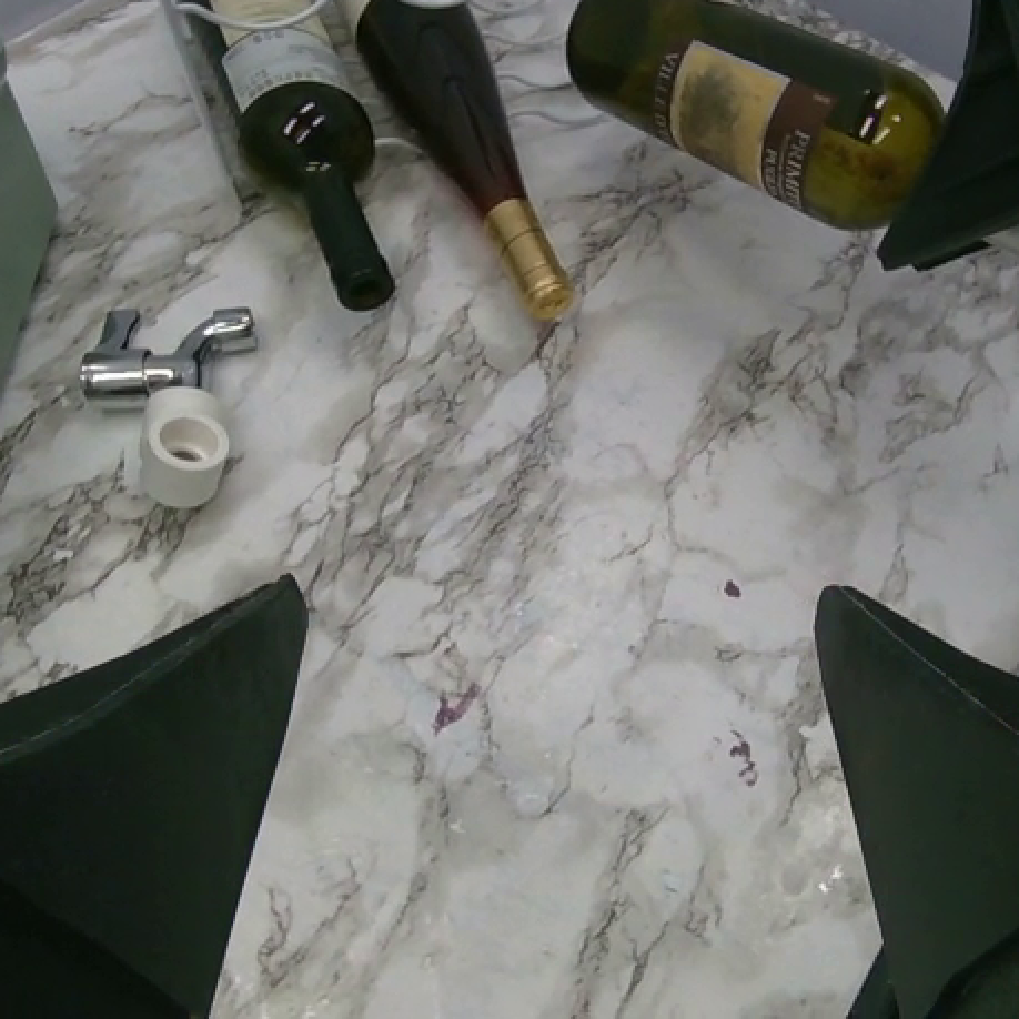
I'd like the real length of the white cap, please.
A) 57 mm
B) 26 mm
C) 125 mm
A

